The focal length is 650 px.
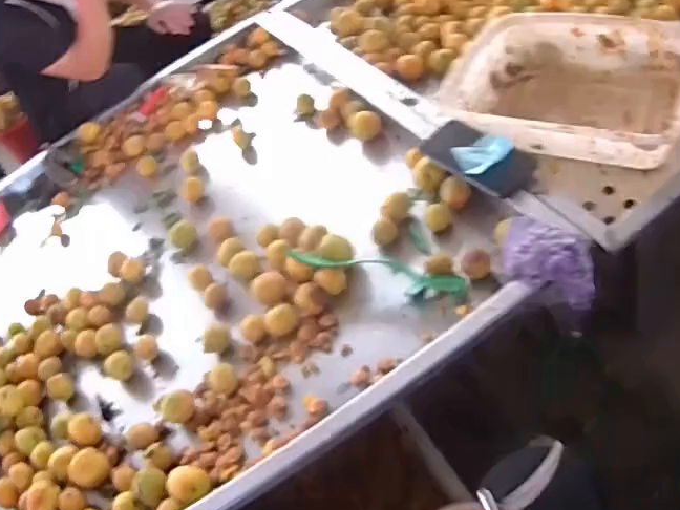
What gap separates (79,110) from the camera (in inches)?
65.27

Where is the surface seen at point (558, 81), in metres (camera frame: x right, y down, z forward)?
(0.375, -0.294, 1.034)

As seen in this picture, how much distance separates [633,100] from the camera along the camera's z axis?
3.101ft

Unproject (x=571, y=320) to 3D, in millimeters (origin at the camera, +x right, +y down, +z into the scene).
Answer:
(446, 133, 1190)

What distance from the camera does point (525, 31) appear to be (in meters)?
1.04

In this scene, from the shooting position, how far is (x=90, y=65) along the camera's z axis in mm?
1434

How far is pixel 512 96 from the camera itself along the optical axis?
1.03 metres

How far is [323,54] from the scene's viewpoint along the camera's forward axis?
4.212ft

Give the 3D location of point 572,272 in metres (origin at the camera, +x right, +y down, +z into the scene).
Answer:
(0.260, 0.023, 0.693)

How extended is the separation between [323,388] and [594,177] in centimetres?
48.2

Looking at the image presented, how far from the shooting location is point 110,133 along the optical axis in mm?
1380

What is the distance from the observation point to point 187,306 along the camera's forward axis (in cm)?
96.3

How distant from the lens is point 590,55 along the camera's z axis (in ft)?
3.32
